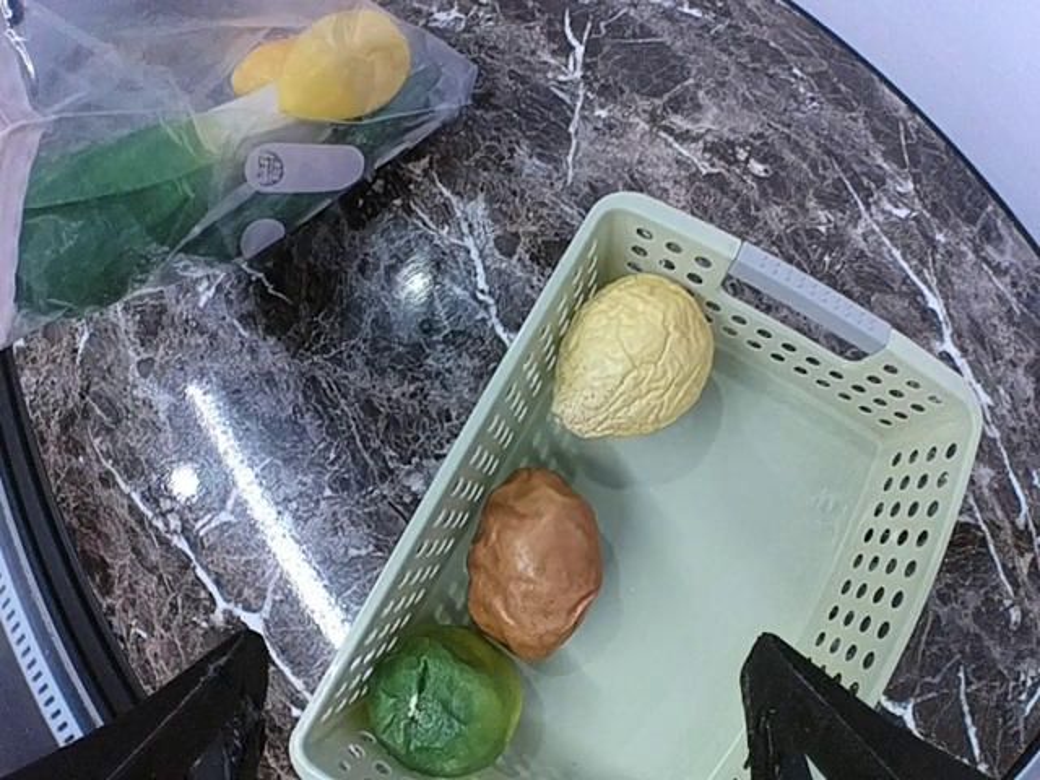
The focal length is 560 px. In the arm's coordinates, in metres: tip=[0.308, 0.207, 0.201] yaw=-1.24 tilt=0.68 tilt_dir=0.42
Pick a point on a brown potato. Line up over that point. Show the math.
Brown potato: pixel (537, 559)
Spot straight below the gripper: (532, 589)
Offset right in the picture ≈ 0.002 m
Offset up in the picture ≈ 0.012 m
Picture right, in the arm's axes = (cos(yaw), sin(yaw)) = (cos(-1.24), sin(-1.24)) = (0.325, -0.946)
Picture up, in the arm's axes = (-sin(yaw), cos(yaw)) = (0.946, 0.325)
Move = offset right * picture right + offset up * picture up = 0.002 * (0.325, -0.946) + 0.012 * (0.946, 0.325) = (0.012, 0.002) m
Target = tip + move = (0.308, 0.207) + (0.012, 0.002) = (0.320, 0.209) m
Distance to move = sqrt(0.012^2 + 0.002^2) = 0.012 m
Lined up before moving (within 0.02 m)? 0.012 < 0.02, so yes
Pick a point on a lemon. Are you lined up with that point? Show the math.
Lemon: pixel (348, 64)
Spot straight below the gripper: (532, 589)
Offset right in the picture ≈ -0.093 m
Offset up in the picture ≈ 0.262 m
Picture right, in the arm's axes = (cos(yaw), sin(yaw)) = (cos(-1.24), sin(-1.24)) = (0.325, -0.946)
Picture up, in the arm's axes = (-sin(yaw), cos(yaw)) = (0.946, 0.325)
Move = offset right * picture right + offset up * picture up = -0.093 * (0.325, -0.946) + 0.262 * (0.946, 0.325) = (0.218, 0.173) m
Target = tip + move = (0.308, 0.207) + (0.218, 0.173) = (0.526, 0.380) m
Distance to move = sqrt(0.218^2 + 0.173^2) = 0.278 m
Lined up (within 0.02 m)? 0.278 >= 0.02, so no
